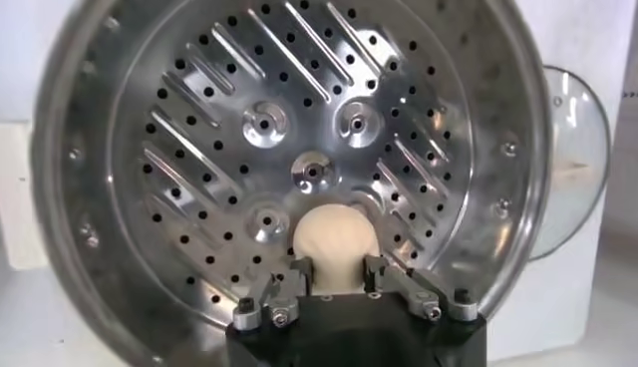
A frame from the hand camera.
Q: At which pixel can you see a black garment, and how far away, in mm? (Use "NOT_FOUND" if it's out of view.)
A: NOT_FOUND
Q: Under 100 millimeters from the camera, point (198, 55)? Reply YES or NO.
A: NO
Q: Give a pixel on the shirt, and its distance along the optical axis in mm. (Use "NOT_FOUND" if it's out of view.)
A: NOT_FOUND
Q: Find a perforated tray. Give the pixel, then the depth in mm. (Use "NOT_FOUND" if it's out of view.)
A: (199, 120), 224 millimeters
